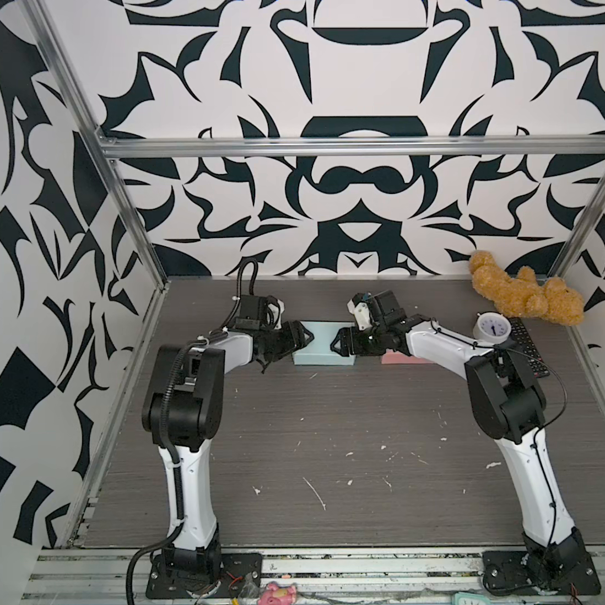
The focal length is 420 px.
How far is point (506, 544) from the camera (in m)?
0.801
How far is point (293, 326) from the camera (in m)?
0.959
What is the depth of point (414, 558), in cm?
78.7
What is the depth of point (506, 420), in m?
0.606
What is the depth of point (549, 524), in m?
0.647
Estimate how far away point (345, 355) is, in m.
0.956
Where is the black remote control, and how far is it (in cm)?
(535, 367), 103.6 cm
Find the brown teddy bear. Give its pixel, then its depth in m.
(522, 295), 1.088 m
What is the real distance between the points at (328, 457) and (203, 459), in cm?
35.3
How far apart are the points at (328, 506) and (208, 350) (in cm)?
43.7
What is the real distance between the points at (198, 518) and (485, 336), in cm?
78.5
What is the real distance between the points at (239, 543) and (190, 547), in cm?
17.3
